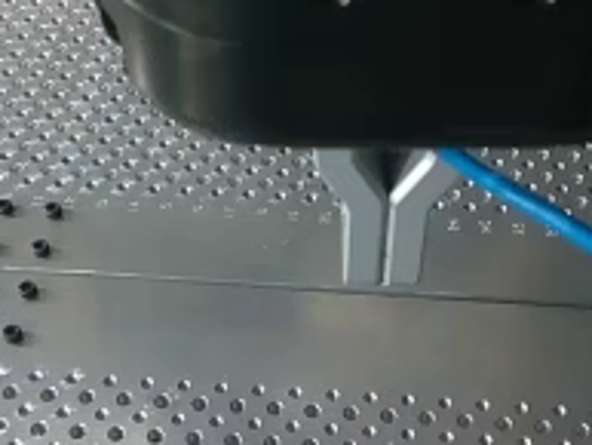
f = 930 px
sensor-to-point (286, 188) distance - 592 mm
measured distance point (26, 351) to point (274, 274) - 145 mm
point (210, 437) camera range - 481 mm
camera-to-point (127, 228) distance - 570 mm
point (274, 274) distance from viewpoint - 549 mm
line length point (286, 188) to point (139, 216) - 94 mm
